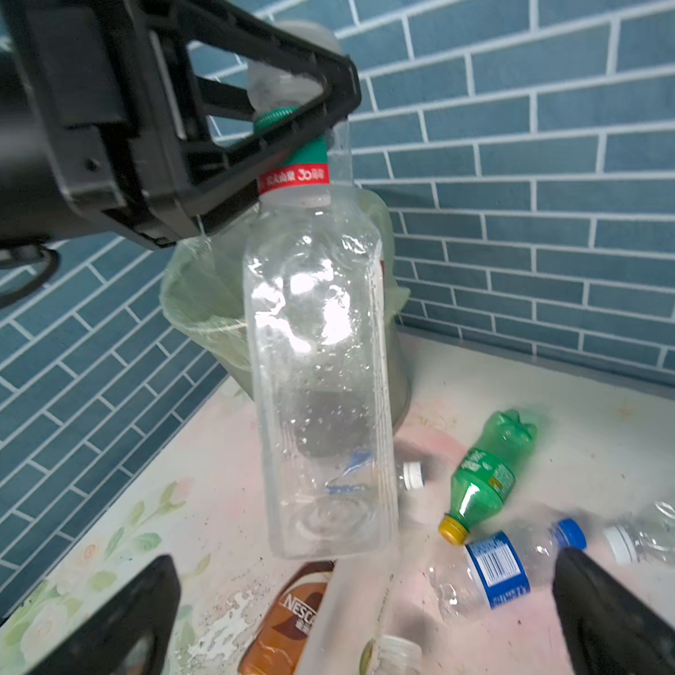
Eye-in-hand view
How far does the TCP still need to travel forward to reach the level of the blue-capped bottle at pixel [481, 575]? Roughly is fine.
173 millimeters
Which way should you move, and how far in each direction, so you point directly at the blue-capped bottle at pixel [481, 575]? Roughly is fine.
118 millimeters right / 253 millimeters down
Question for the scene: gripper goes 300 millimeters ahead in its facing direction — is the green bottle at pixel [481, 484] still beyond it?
No
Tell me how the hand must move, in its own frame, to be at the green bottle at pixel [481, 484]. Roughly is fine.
136 millimeters right / 221 millimeters down / 251 millimeters forward
